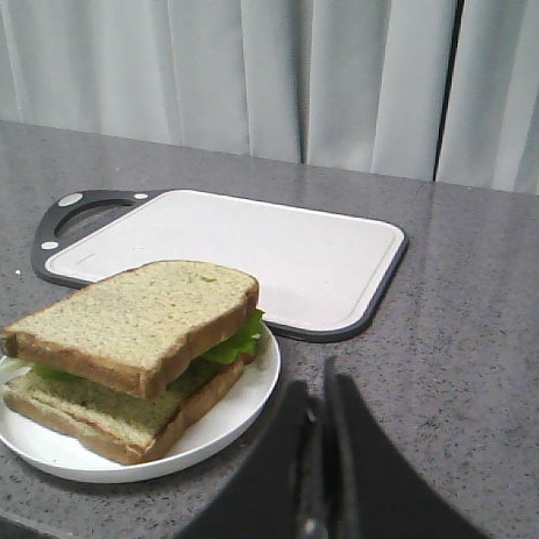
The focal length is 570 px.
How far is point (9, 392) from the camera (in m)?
0.36
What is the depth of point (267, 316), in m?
0.47
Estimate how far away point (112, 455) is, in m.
0.33
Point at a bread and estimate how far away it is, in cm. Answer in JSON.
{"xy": [128, 332], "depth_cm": 33.5}
